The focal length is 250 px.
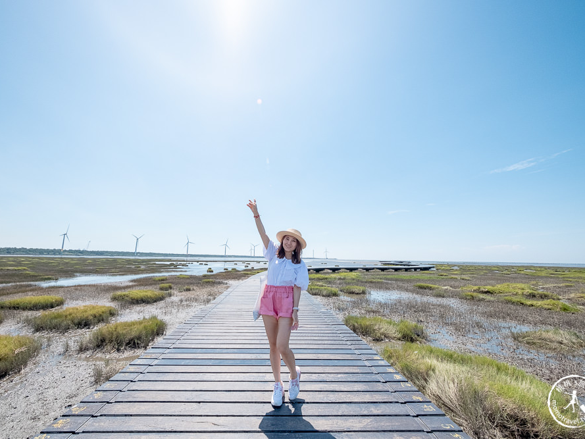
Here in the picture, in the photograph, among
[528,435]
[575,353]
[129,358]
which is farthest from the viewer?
[575,353]

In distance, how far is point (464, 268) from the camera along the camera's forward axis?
69.6m

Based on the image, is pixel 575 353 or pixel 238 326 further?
pixel 575 353

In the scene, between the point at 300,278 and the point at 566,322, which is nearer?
the point at 300,278

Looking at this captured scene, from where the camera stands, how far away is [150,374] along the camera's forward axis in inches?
160

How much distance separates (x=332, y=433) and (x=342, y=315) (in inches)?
400

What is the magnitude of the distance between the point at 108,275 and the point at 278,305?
38.7m

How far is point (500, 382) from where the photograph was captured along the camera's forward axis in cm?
522

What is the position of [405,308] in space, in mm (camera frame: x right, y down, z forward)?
(6381, 5161, 14767)

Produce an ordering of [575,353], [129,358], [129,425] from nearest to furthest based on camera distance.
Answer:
1. [129,425]
2. [129,358]
3. [575,353]

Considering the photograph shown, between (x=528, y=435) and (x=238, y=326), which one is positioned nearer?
(x=528, y=435)

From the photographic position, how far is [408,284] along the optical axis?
28.1 metres

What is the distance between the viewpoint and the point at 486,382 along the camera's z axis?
16.9 ft

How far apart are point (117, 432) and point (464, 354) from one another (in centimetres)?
872

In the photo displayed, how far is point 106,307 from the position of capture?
37.8 ft

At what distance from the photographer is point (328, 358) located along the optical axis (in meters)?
5.05

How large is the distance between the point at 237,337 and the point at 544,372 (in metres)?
8.19

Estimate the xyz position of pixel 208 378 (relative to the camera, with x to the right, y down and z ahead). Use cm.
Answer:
(-135, 256, 400)

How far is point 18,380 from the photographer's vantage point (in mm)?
5733

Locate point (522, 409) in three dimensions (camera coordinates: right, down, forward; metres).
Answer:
(3.92, 3.29, 4.50)

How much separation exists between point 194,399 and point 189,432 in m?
0.65

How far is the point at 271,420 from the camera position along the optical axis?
301 cm

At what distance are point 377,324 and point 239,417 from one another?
7.95m
